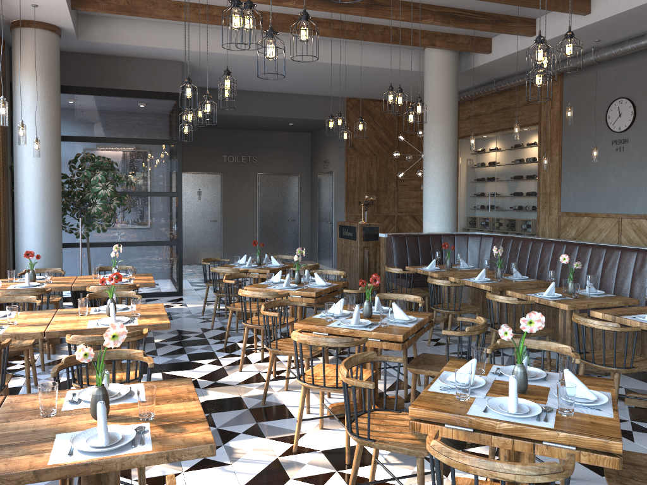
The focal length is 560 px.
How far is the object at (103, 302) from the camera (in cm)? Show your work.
Opposite edges: (89, 306), (130, 304)
Actual size ~ 34.5 cm
Size in the image = sqrt((130 - 89)**2 + (306 - 304)**2) = 41 px
Depth = focal length * actual size / size in the image = 560 * 34.5 / 41 = 471.2 cm
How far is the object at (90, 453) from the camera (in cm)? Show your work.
Opposite edges: (51, 449), (150, 433)
Actual size ~ 38.1 cm
Size in the image = sqrt((150 - 51)**2 + (449 - 433)**2) = 100 px
Depth = focal length * actual size / size in the image = 560 * 38.1 / 100 = 213.4 cm
